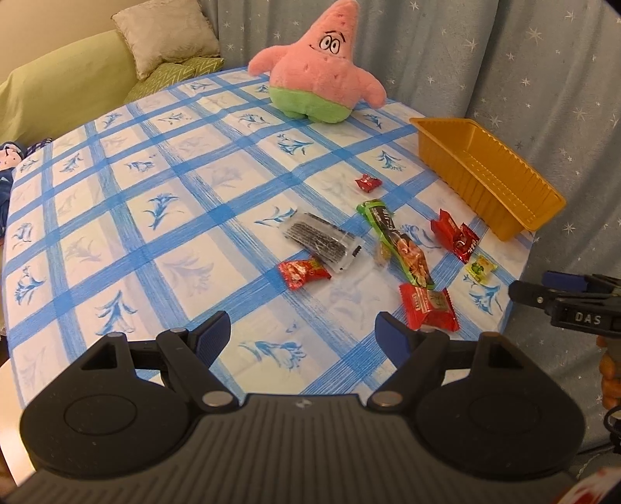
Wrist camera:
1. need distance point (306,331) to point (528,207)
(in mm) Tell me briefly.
The 3D distance between point (306,331) and point (528,207) comes to 478 mm.
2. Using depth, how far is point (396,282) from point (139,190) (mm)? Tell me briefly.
The distance separating point (396,282) and point (139,190) is roughly 358 mm.
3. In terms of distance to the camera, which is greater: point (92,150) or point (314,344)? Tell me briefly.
Between point (92,150) and point (314,344), the more distant from the lens is point (92,150).
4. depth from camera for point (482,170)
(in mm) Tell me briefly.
The estimated depth of point (482,170) from the camera is 482 mm.
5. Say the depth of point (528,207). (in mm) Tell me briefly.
Point (528,207) is at a depth of 420 mm.
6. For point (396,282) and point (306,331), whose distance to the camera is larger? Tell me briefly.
Comparing point (306,331) and point (396,282), the more distant object is point (396,282).
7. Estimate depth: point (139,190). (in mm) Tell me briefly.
Point (139,190) is at a depth of 358 mm.
